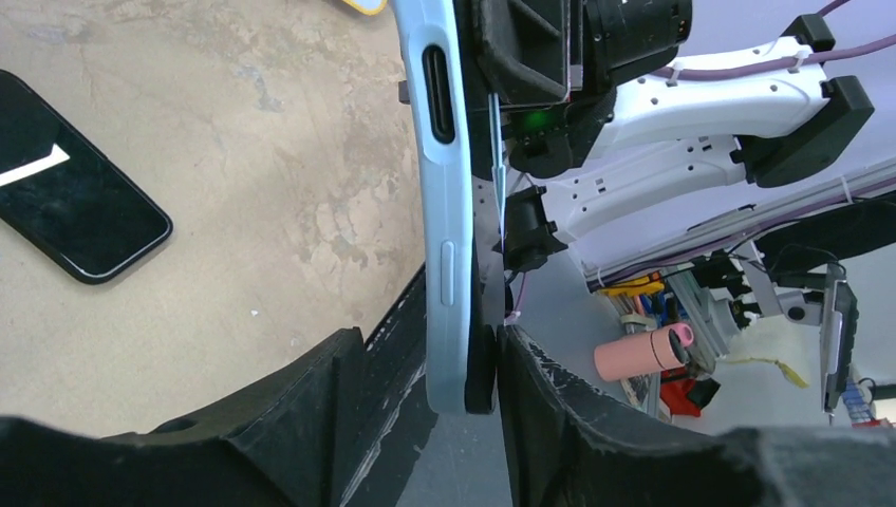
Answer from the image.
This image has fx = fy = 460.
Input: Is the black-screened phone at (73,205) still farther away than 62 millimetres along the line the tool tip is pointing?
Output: Yes
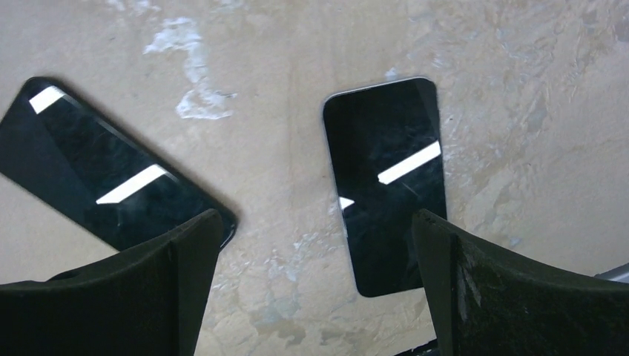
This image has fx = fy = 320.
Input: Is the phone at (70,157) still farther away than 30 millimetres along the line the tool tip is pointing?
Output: Yes
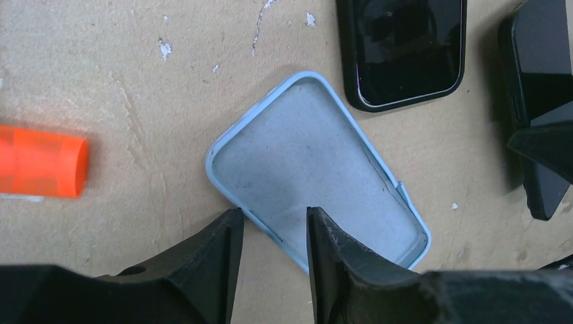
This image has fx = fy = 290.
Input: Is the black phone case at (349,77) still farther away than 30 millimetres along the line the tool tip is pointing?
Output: Yes
